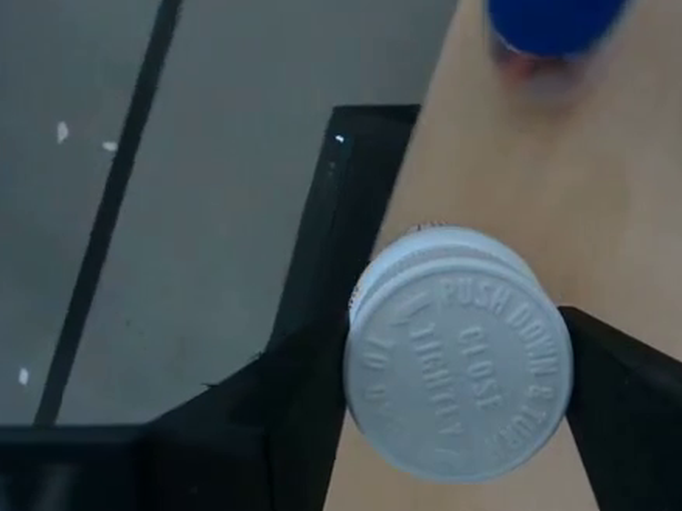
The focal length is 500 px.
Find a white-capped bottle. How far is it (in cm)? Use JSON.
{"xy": [455, 375], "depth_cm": 9.4}
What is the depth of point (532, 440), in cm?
9.5
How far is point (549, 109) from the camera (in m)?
0.182
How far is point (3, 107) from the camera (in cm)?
142.2
